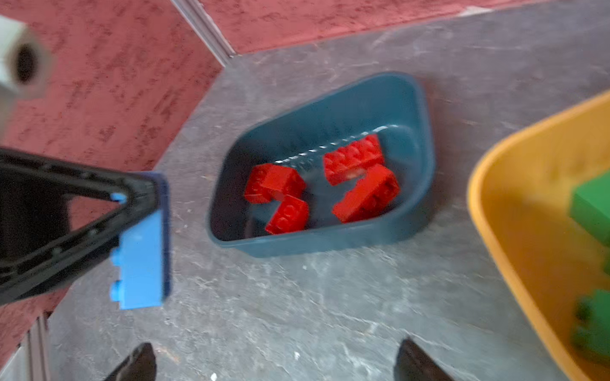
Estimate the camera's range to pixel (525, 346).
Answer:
20.3 centimeters
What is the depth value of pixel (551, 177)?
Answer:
23.1 centimeters
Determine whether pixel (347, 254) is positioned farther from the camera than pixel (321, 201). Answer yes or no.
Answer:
no
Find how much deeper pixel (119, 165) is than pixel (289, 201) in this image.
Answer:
29.6 centimeters
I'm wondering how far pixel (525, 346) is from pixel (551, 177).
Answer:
11.3 centimeters
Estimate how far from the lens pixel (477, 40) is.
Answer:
35.5 centimeters
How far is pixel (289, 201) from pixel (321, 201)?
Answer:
3.8 centimeters
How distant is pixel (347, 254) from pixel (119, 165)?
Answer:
59.9 centimeters
